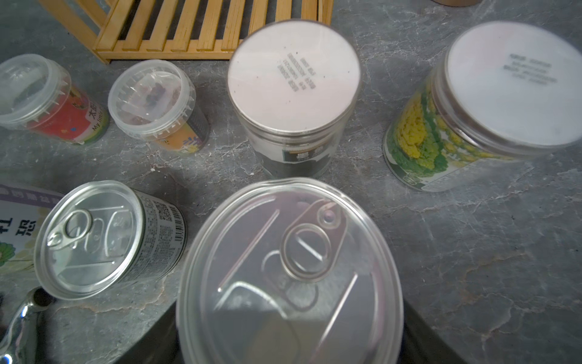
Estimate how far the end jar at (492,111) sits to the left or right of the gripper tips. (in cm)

Right 11.7 cm.

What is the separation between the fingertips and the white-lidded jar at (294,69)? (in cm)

About 12.1 cm.

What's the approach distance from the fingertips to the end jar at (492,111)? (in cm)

About 5.8 cm.

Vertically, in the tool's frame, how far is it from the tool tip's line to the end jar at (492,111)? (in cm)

Up 6.7 cm.

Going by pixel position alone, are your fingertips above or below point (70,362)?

Above.

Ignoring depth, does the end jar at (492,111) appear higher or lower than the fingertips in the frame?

Higher.

